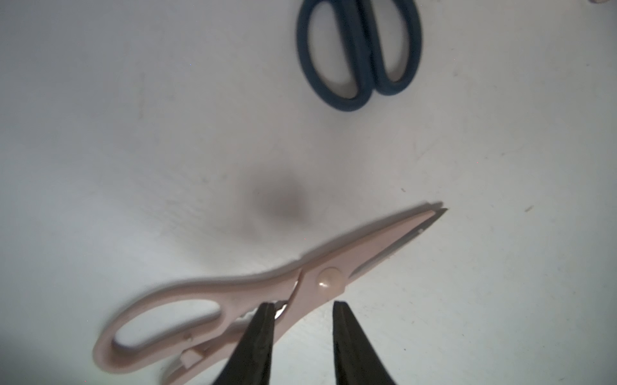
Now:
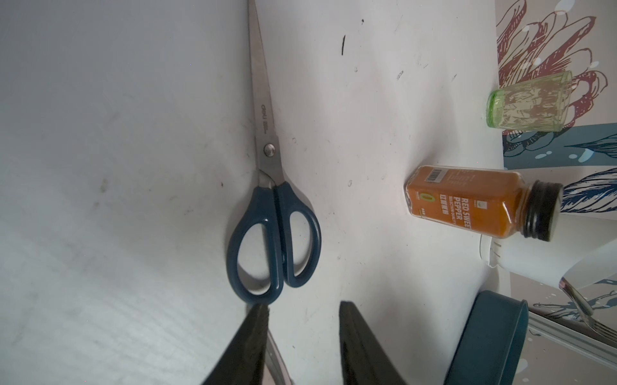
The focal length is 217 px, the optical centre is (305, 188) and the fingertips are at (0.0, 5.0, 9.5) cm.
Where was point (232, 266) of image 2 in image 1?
[305, 57]
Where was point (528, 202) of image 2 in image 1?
out of view
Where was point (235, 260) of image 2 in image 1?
[306, 50]
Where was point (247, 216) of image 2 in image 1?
out of view
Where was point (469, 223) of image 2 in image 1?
out of view
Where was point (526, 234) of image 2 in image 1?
out of view
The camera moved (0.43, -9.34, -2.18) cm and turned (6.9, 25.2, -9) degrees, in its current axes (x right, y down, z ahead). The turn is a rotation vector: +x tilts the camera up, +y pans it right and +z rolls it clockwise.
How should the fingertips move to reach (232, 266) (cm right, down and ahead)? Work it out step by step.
In image 1: (305, 57)
Lens distortion: small
Corrected for the turn = (305, 57) rotated by (-6.9, -25.2, 9) degrees = (227, 76)
Shift in y = 76 - 266 = -190 px
Pixels from centre = 76 - 188 = -112 px
Depth = (focal length * move down - pixels from centre * move ahead) / shift = (217 * (-9.34) - (-112) * (-2.18)) / (-190) = (-2026.78 - 244.16) / (-190) = -2270.94 / (-190) = 12.0 cm
Right of the camera ≈ -4.0 cm
Down from the camera ≈ 4.0 cm
From the fingertips = (right, down, depth) - fingertips = (-4.0, 4.0, 12.0) - (0.0, 5.0, 9.5) = (-4.0, -1.0, 2.5) cm
Between the fingers? no
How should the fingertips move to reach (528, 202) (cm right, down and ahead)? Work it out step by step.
In image 1: out of view, so can't triangulate
Depth by eye ≈ 15.9 cm
Right of the camera ≈ 16.5 cm
Down from the camera ≈ 1.0 cm
From the fingertips = (right, down, depth) - fingertips = (16.5, 1.0, 15.9) - (0.0, 5.0, 9.5) = (16.5, -4.0, 6.4) cm
Between the fingers? no
